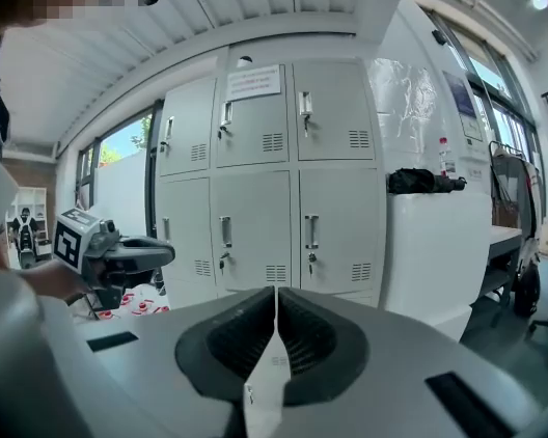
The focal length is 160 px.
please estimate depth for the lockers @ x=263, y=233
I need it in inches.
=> 21.3 inches
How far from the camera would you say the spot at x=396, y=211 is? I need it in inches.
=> 18.7 inches
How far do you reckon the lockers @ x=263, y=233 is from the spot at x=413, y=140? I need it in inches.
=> 29.2 inches
